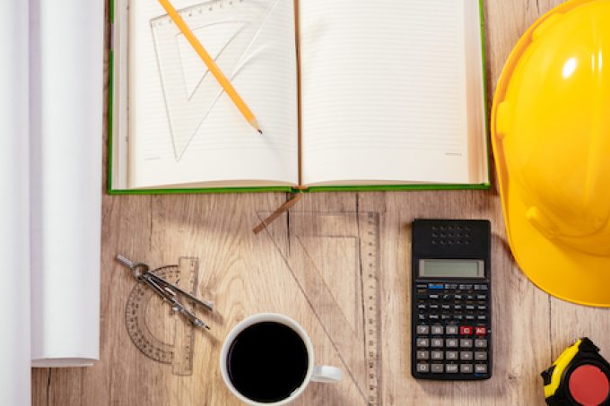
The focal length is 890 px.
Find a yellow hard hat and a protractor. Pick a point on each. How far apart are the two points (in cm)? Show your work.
Yellow hard hat: at (608, 149), depth ≈ 74.2 cm
Protractor: at (162, 319), depth ≈ 85.1 cm
Difference in the image plane ≈ 42.1 cm
Depth difference = 85.1 − 74.2 = 10.9 cm
Distance = √(difference in the image plane² + depth difference²) = √(42.1² + 10.9²) = 43.5 cm
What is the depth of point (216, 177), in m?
0.820
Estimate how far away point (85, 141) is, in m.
0.808
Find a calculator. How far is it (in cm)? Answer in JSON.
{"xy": [451, 298], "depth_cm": 84.1}
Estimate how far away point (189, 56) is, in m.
0.837
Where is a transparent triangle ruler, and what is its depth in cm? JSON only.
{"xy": [222, 47], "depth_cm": 83.0}
